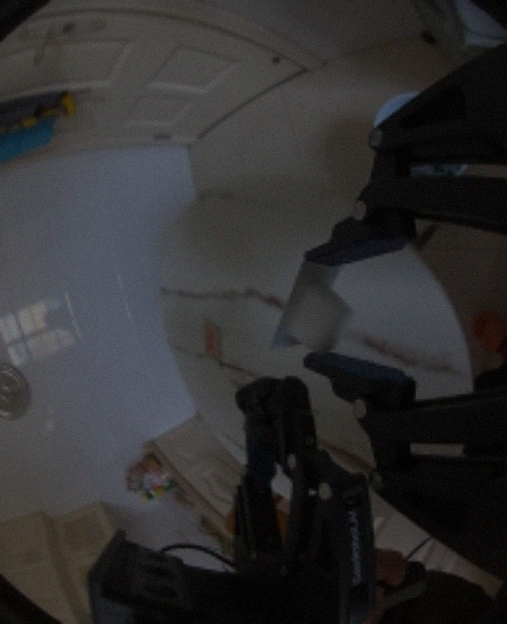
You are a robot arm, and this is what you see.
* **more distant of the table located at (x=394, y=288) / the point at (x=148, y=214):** the point at (x=148, y=214)
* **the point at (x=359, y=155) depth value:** 71.1 cm
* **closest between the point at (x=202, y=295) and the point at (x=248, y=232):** the point at (x=248, y=232)
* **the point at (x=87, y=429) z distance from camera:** 107.3 cm
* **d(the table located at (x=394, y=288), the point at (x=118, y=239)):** 131.3 cm
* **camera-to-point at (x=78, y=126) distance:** 66.8 cm
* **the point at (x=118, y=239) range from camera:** 114.3 cm
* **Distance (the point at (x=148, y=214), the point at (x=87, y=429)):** 124.0 cm
